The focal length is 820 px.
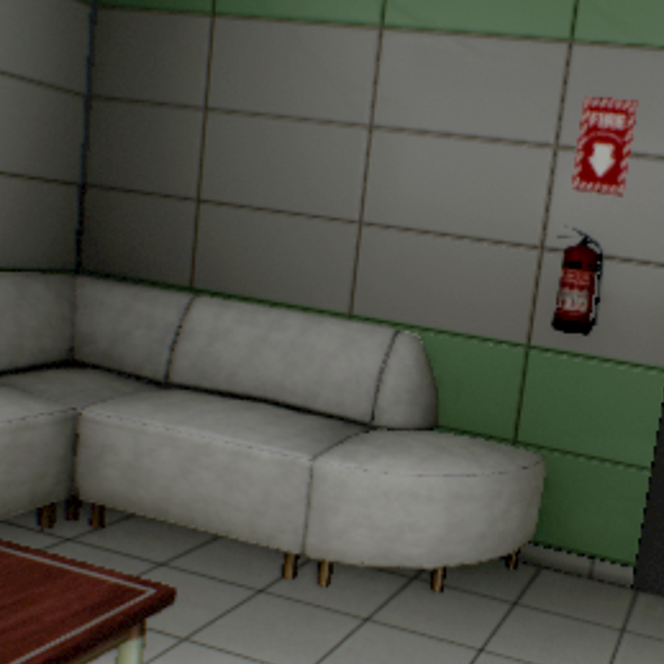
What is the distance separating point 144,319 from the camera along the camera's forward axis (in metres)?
4.84

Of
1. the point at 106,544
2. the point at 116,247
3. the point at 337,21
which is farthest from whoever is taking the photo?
the point at 116,247

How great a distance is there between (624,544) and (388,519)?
127 cm

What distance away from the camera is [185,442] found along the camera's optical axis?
3902mm

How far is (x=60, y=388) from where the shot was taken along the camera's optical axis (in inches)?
174

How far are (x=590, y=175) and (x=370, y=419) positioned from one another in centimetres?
162

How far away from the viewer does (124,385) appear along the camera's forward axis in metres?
4.64

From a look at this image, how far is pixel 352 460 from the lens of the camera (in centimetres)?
361

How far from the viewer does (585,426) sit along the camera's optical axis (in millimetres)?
3928

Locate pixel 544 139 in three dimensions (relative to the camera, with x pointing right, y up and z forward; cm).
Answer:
(106, 94, 396)

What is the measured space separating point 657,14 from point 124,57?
9.77 ft

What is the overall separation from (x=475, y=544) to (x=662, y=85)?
91.0 inches

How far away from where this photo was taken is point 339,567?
12.8ft

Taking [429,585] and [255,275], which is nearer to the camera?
[429,585]

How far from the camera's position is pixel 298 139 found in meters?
4.60

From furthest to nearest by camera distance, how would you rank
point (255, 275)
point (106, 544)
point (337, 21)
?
point (255, 275) → point (337, 21) → point (106, 544)

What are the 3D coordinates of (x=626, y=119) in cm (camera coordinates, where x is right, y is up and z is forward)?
(142, 102, 376)

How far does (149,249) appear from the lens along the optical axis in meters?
5.10

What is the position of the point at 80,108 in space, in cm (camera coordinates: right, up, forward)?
(-133, 124, 516)

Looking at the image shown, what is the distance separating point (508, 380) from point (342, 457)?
102 centimetres

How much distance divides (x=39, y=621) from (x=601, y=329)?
107 inches

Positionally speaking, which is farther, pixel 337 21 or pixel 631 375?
pixel 337 21
